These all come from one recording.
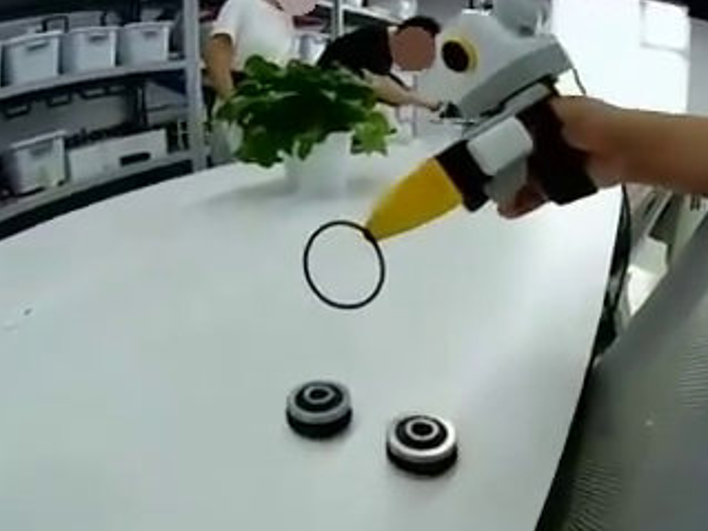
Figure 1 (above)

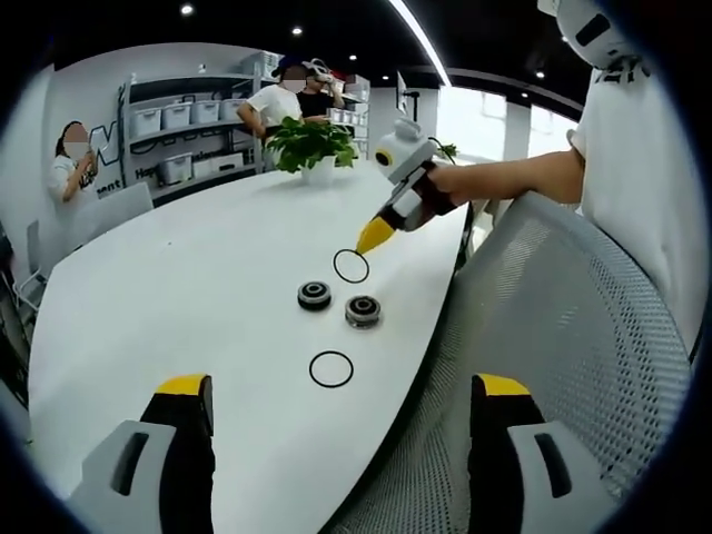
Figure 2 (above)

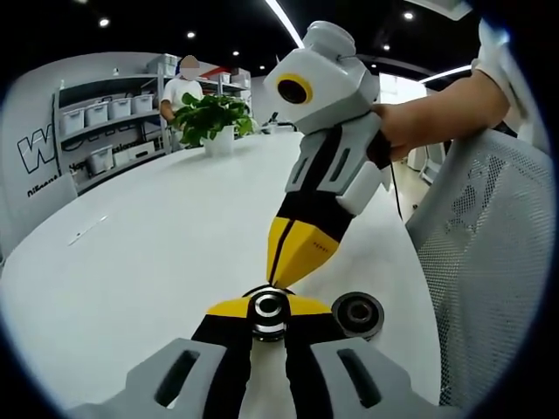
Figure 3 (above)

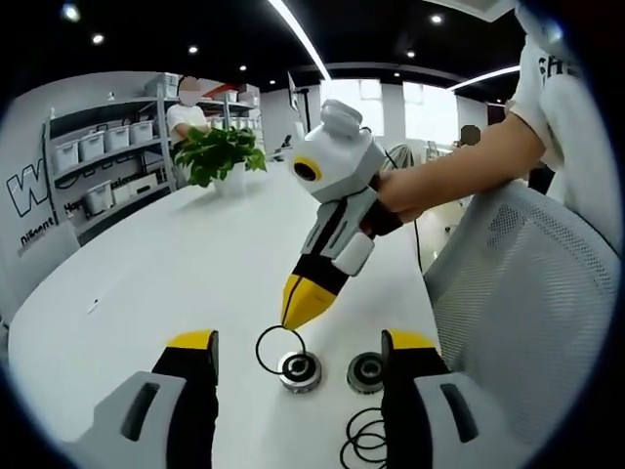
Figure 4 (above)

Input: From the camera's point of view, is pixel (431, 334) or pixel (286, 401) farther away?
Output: Pixel (431, 334).
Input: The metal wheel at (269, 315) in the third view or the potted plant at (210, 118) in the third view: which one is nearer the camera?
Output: The metal wheel.
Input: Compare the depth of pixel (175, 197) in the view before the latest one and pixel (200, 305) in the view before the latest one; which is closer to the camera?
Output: Pixel (200, 305) in the view before the latest one.
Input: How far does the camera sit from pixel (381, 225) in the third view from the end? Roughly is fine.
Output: 262mm.
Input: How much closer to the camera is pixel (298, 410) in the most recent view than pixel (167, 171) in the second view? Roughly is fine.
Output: 1455mm.
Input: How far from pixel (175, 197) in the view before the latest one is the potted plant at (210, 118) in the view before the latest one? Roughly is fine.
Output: 440mm.
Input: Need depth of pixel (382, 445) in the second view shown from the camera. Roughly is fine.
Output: 152mm.
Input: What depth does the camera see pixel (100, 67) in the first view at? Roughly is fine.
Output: 1966mm.
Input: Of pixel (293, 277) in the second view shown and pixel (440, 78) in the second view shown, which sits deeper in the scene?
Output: Pixel (440, 78) in the second view shown.
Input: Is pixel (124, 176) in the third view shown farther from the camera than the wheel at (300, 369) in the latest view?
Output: Yes.
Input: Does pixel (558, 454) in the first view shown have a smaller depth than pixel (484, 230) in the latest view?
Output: No.
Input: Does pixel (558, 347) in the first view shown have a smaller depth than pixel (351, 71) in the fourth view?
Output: Yes.
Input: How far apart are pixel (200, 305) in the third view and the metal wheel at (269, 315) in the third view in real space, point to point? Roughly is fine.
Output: 69mm.
